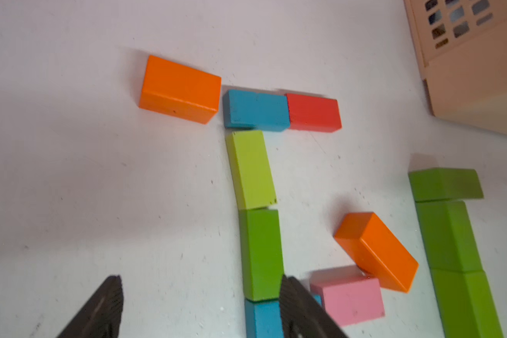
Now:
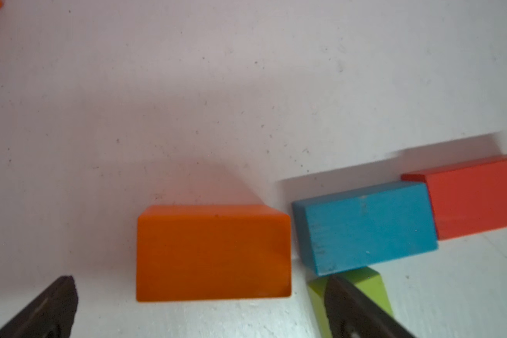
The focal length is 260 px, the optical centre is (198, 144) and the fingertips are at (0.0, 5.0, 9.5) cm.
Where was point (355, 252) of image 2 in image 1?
[250, 115]
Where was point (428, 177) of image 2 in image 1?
[287, 94]
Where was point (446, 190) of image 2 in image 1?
[294, 102]
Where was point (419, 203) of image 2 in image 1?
[282, 103]
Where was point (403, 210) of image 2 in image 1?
[275, 104]
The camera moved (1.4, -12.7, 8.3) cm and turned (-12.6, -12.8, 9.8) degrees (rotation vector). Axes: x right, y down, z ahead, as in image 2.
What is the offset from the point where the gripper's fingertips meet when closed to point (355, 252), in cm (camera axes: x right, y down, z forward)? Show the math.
Same point in image 1: (250, 115)
Lens distortion: small
Without the rotation = (250, 115) rotated by (12.6, 12.8, -9.8) degrees = (307, 35)
Disparity in y = 35 - 252 = -217 px
Pixels from centre = 35 - 144 = -109 px
Depth = (focal length * move down - pixels from centre * move ahead) / disparity = (260 * (-12.7) - (-109) * 8.3) / (-217) = (-3302 - (-904.7)) / (-217) = -2397.3 / (-217) = 11.0 cm
Right of the camera ≈ 6.6 cm
Down from the camera ≈ 4.3 cm
Offset = (right, down, depth) - fingertips = (6.6, 4.3, 11.0) - (0.0, 5.0, 9.5) = (6.6, -0.7, 1.5) cm
Between the fingers? no
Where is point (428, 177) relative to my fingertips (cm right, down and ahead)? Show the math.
Same point in image 1: (287, 94)
Lens distortion: small
Without the rotation = (287, 94) rotated by (12.6, 12.8, -9.8) degrees = (352, -2)
Disparity in y = -2 - 177 = -179 px
Pixels from centre = -2 - 144 = -146 px
Depth = (focal length * move down - pixels from centre * move ahead) / disparity = (260 * (-12.7) - (-146) * 8.3) / (-179) = (-3302 - (-1211.8)) / (-179) = -2090.2 / (-179) = 11.7 cm
Right of the camera = (x - centre x) * depth / focal length = (428 - 198) * 11.7 / 260 = 10.3 cm
Down from the camera = (y - centre y) * depth / focal length = (177 - 144) * 11.7 / 260 = 1.5 cm
Offset = (right, down, depth) - fingertips = (10.3, 1.5, 11.7) - (0.0, 5.0, 9.5) = (10.3, -3.5, 2.2) cm
Between the fingers? no
